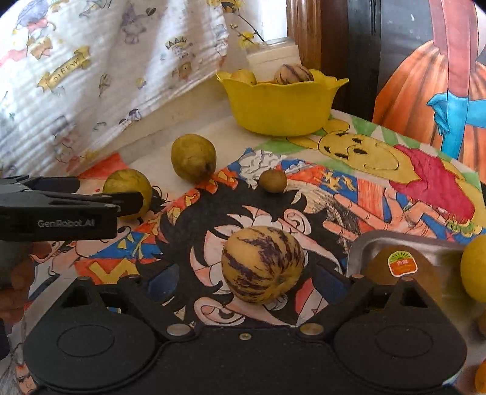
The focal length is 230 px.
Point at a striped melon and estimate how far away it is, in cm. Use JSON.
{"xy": [262, 259], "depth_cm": 12.2}
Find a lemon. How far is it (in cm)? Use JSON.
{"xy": [127, 180], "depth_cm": 18.8}
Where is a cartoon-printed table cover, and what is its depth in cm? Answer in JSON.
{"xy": [328, 206], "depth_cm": 21.7}
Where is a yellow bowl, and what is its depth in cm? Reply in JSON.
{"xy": [270, 108], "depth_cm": 29.5}
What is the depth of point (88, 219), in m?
0.115
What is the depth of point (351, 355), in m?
0.042
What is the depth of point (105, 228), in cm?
12.6
